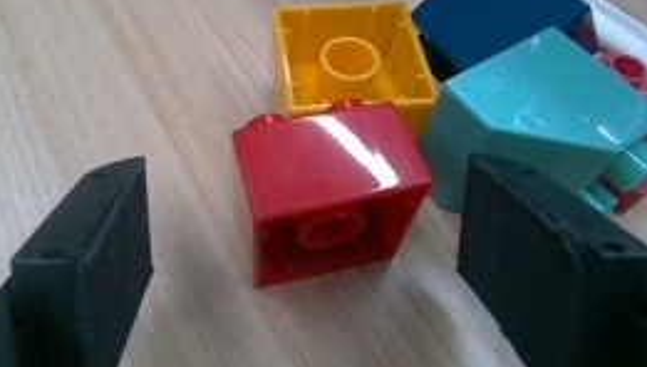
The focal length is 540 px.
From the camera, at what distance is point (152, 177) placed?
12.4 centimetres

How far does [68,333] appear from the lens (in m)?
0.062

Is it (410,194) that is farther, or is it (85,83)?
(85,83)

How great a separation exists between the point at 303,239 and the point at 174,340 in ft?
0.109

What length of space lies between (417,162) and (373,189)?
1.0cm

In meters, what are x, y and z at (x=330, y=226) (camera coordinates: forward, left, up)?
(0.104, -0.001, -0.008)

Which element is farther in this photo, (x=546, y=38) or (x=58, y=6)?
(x=58, y=6)

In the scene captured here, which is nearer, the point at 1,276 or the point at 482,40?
the point at 1,276

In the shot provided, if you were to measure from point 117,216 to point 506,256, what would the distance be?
5.7cm

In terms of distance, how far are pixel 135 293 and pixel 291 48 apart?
69 mm

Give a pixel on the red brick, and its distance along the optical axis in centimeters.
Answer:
[330,189], 9.2 centimeters

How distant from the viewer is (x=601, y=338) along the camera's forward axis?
71 mm

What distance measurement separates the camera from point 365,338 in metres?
0.111

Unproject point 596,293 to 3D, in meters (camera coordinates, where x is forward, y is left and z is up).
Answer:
(0.069, -0.032, -0.013)

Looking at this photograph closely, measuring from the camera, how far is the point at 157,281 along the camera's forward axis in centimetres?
11.1

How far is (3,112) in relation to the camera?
0.128m

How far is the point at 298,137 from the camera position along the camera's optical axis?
9.7cm

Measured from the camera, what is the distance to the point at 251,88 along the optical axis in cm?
14.1
